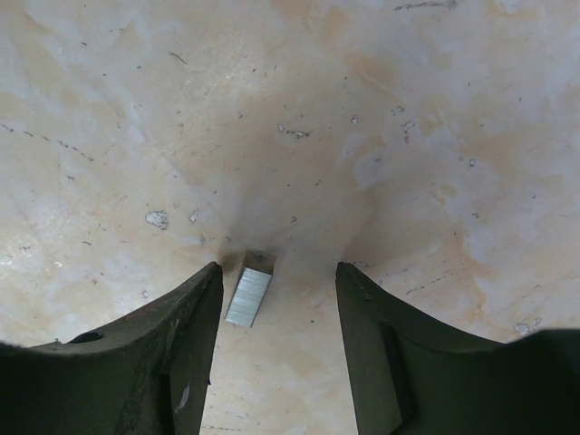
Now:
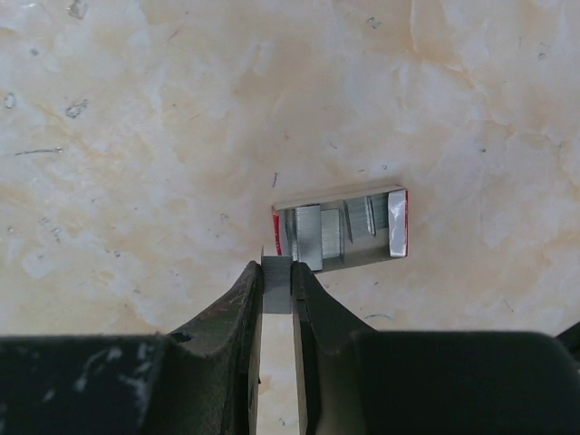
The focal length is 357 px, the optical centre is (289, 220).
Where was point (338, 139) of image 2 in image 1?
out of view
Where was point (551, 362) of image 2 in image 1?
on the gripper
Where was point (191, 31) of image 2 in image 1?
out of view
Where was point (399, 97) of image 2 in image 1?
out of view
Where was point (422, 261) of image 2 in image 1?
out of view
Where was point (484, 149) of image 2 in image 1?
out of view
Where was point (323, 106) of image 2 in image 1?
out of view
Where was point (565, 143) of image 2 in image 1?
out of view
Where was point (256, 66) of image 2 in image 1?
out of view
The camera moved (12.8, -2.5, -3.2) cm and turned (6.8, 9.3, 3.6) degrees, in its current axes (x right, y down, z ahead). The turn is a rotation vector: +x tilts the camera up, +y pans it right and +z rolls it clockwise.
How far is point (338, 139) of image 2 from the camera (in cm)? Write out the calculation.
Match in image 1: out of view, so can't triangulate
Depth ≈ 17.1 cm
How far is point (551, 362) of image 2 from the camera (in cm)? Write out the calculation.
Match in image 1: it moves with the camera, so can't triangulate
Depth ≈ 3.3 cm
